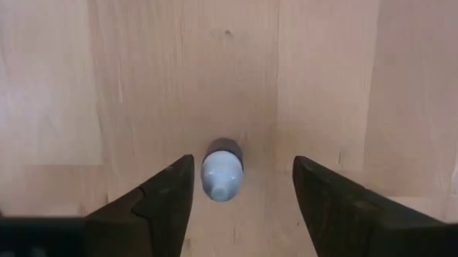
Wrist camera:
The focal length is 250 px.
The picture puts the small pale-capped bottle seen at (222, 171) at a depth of 9.3 centimetres.
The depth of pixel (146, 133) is 12.4 centimetres.
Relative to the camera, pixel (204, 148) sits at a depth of 12.4 centimetres.
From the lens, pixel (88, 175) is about 12.8 centimetres away.
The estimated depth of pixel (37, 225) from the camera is 3.5 centimetres.
